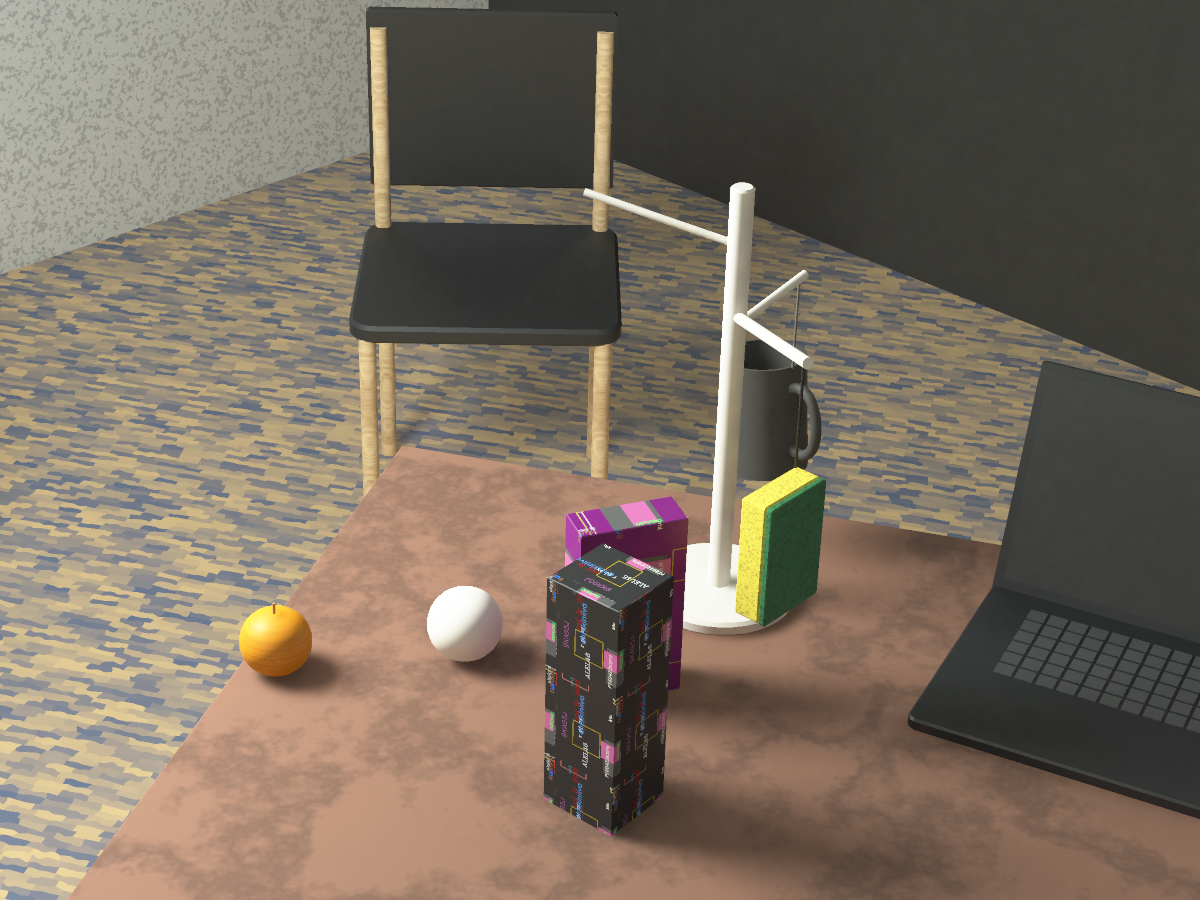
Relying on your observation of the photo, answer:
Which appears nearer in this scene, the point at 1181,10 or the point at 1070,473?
the point at 1070,473

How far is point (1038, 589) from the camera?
2.041 metres

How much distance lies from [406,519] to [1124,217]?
2.585 metres

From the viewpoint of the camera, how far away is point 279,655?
1.893m

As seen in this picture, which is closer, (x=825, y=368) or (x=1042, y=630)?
(x=1042, y=630)

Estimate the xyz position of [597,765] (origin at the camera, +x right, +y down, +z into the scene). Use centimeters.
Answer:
(-0.2, 24.7, 172.7)

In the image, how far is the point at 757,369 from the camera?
6.846 feet

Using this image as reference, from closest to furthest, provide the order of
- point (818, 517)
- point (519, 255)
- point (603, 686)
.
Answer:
point (603, 686) < point (818, 517) < point (519, 255)

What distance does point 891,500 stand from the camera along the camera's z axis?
399.0cm

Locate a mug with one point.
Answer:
[774, 414]

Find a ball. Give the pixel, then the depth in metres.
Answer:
(464, 623), 1.912 metres

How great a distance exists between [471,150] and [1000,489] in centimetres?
114.4

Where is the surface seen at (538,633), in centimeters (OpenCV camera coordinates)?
(-5.6, 16.6, 199.3)

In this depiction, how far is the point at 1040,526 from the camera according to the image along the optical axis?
203.3cm

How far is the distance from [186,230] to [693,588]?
3126mm

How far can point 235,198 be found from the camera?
5.091m

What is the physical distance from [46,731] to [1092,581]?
73.62 inches

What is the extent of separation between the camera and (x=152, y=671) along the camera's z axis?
3480 mm

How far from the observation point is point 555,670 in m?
1.717
